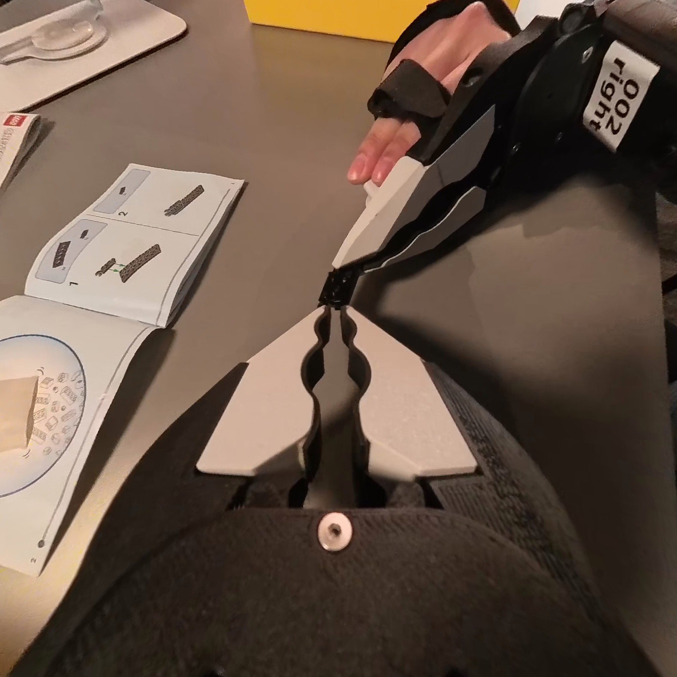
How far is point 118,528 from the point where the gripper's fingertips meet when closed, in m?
0.119

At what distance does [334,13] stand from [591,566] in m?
0.495

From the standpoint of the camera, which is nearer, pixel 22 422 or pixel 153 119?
pixel 22 422

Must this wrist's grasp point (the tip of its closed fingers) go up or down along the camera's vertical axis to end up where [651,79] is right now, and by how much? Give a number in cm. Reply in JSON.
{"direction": "up", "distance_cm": 9.7}

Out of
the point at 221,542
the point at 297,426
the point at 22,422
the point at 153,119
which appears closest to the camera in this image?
the point at 221,542

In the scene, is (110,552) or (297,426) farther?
(297,426)

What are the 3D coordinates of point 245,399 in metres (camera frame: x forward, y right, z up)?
(0.082, -0.027, -0.017)

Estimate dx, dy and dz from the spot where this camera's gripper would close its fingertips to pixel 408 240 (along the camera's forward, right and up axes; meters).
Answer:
(0.012, 0.040, 0.042)

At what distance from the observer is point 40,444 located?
14.6 centimetres

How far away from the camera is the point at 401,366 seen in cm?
9.5

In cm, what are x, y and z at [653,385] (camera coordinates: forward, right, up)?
(16.2, 18.0, -2.7)

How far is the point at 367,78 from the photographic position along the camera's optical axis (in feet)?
0.940

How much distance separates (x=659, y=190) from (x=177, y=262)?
0.887 feet

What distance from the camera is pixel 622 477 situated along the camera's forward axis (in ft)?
0.472

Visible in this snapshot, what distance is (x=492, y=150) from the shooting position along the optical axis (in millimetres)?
156

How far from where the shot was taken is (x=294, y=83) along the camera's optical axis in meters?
0.286

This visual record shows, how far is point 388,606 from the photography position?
0.042 m

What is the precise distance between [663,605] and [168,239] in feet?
1.088

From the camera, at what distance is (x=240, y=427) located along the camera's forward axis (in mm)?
73

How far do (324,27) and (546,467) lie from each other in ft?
1.514

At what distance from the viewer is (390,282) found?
0.192 metres

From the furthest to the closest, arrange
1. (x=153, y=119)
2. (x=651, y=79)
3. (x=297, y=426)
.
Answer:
(x=153, y=119)
(x=651, y=79)
(x=297, y=426)

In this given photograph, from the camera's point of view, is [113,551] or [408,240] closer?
[113,551]

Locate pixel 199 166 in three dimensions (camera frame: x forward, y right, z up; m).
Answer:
(0.240, -0.118, 0.146)

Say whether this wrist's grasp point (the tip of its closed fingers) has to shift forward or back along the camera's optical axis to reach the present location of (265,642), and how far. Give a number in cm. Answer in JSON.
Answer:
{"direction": "back", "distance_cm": 11.3}

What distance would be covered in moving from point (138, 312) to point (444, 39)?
231 millimetres

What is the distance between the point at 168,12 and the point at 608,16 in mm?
457
